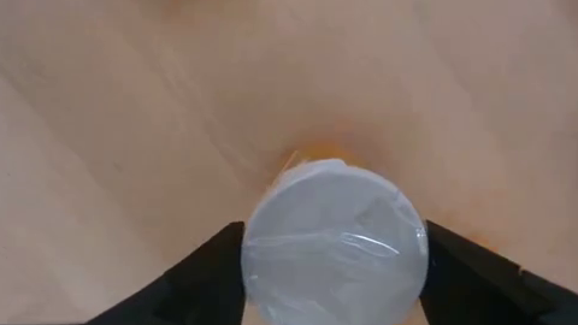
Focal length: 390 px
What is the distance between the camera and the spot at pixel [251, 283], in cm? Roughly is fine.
Approximately 9 centimetres.
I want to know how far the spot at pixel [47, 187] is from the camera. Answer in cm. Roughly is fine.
Approximately 16 centimetres.
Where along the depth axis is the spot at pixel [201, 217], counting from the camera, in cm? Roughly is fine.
Approximately 16 centimetres.
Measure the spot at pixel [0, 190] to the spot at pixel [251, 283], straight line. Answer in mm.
Approximately 133 millimetres.
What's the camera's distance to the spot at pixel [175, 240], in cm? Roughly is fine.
Approximately 17 centimetres.
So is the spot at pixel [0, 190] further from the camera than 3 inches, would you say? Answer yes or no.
Yes.
